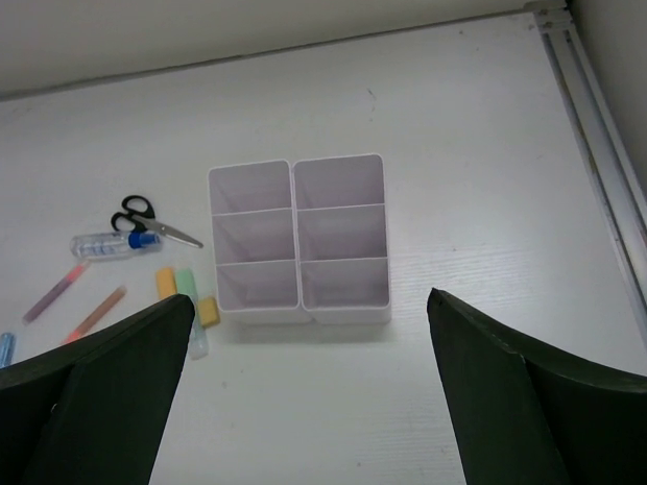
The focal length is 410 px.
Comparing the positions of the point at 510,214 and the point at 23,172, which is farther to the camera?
the point at 23,172

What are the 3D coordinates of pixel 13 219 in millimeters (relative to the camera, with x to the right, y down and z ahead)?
(-499, -37, 655)

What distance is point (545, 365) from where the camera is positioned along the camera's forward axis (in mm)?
78

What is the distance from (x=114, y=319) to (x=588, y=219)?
24.32 inches

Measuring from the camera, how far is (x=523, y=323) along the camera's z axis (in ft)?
1.501

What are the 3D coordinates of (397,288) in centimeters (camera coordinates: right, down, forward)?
(8.9, 5.6, 50.0)

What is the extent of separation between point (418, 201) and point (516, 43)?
30.8 cm

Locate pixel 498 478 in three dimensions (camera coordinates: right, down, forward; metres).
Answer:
(0.039, 0.053, 0.091)

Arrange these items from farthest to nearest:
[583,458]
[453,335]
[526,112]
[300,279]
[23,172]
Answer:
[23,172] → [526,112] → [300,279] → [453,335] → [583,458]

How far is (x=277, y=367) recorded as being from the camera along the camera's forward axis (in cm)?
48.6

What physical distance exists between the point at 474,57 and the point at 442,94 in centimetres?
8.4

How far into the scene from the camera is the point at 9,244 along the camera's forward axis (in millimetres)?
635

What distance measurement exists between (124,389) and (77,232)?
617mm

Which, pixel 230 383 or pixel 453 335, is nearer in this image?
pixel 453 335

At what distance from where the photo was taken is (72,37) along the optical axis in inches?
27.29

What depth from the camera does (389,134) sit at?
592 millimetres

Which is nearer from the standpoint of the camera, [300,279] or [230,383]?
[300,279]

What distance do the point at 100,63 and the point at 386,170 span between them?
0.567 metres

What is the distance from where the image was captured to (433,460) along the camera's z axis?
0.419 metres

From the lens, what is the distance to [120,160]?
2.181 ft

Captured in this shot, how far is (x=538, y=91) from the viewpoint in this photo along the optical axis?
57.7cm

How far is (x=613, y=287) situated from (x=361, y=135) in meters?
0.369

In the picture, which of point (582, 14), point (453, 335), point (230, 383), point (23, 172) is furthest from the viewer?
point (23, 172)
